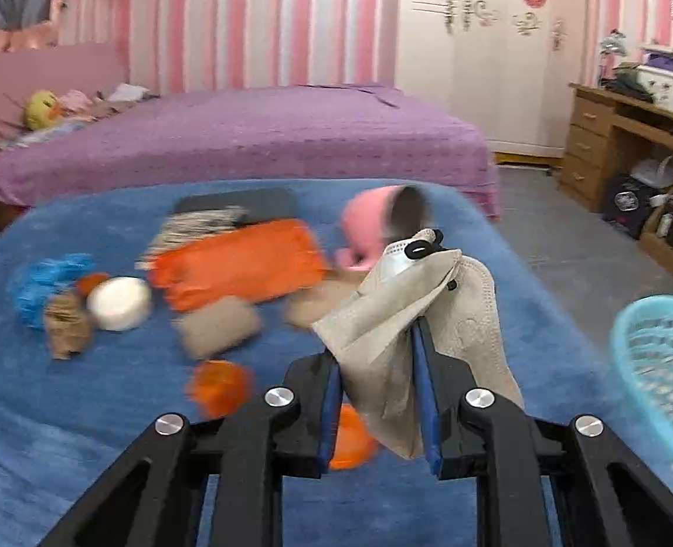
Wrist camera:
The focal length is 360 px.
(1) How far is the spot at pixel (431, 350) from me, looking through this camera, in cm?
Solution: The spot at pixel (431, 350) lies at roughly 9.6 cm from the camera.
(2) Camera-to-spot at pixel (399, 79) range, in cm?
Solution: The spot at pixel (399, 79) has a depth from the camera of 209.6 cm.
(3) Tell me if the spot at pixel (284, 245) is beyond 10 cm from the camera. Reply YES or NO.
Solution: YES
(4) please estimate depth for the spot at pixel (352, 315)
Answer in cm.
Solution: From where the picture was taken, the spot at pixel (352, 315) is about 10.9 cm away.
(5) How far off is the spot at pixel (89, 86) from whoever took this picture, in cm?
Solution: Along the camera's viewing axis, the spot at pixel (89, 86) is 185.9 cm out.
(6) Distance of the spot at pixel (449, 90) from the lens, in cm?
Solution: The range from the camera to the spot at pixel (449, 90) is 214.7 cm.
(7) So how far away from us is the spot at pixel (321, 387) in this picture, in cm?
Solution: The z-distance from the camera to the spot at pixel (321, 387) is 8.9 cm.
